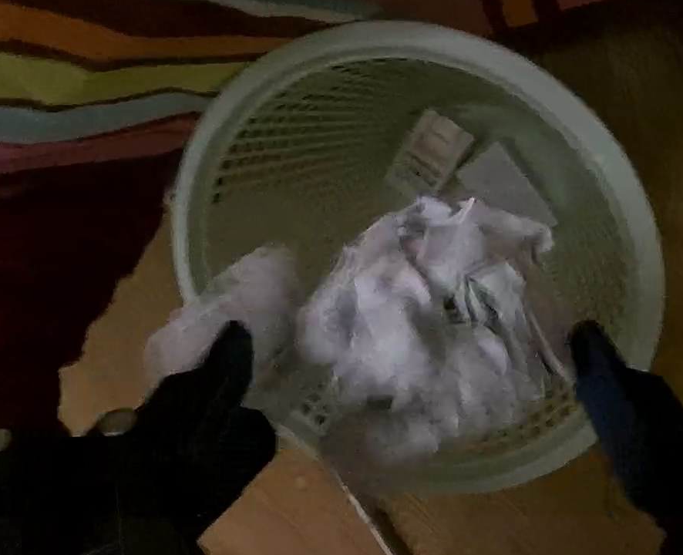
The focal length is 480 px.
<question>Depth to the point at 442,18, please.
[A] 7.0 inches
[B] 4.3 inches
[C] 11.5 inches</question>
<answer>A</answer>
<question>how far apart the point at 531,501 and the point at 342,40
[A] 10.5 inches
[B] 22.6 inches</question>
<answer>B</answer>
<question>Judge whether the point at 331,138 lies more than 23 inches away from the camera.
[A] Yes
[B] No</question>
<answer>B</answer>
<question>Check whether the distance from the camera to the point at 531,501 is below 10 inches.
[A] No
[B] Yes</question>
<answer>A</answer>
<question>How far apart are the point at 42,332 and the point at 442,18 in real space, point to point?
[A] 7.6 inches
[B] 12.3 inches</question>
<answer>B</answer>
